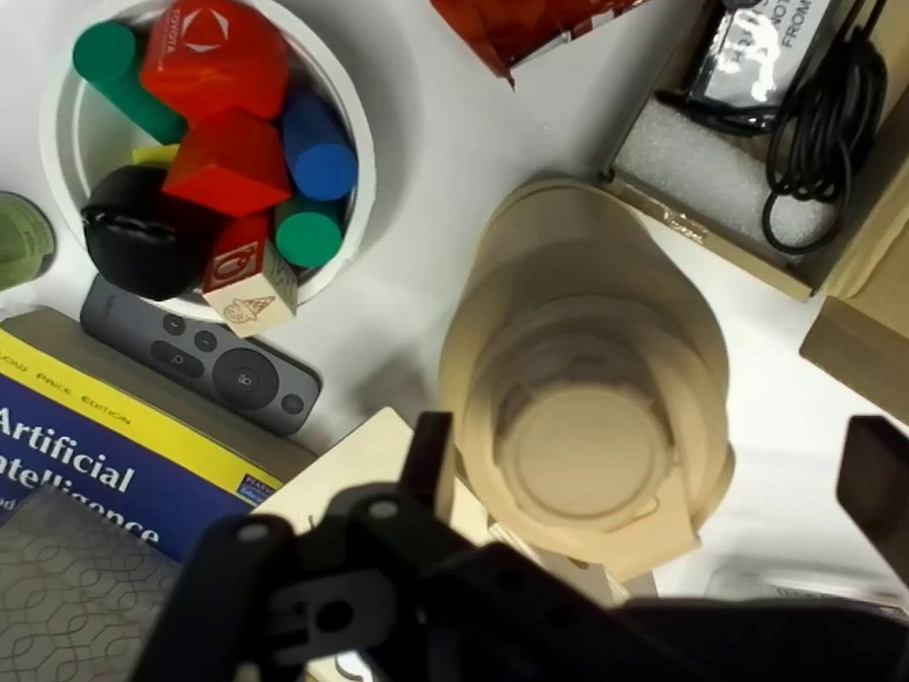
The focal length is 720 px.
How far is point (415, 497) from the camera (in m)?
0.12
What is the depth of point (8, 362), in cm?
39.0
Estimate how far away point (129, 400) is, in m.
0.40
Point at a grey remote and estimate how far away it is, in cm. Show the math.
Pixel: (238, 372)
Opposite edges: (88, 293), (310, 410)
Size in the image = sqrt((310 - 88)**2 + (410 - 293)**2) = 251 px
Physical size ~ 14.1 cm
Distance from the camera = focal length * physical size / size in the image = 720 * 14.1 / 251 = 40.4 cm
